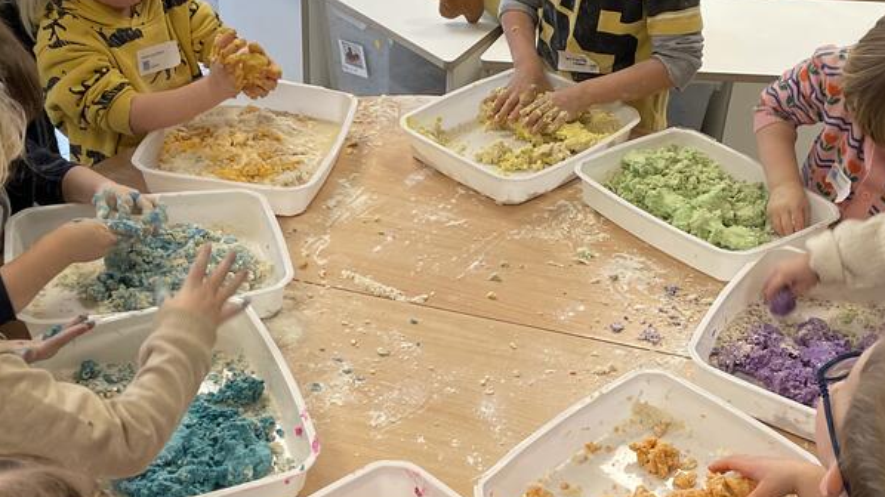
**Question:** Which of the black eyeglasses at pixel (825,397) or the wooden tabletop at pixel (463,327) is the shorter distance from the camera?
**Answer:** the black eyeglasses

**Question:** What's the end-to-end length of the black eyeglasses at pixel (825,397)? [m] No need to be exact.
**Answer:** 0.12 meters

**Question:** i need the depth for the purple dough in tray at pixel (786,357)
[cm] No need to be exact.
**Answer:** 161 centimeters

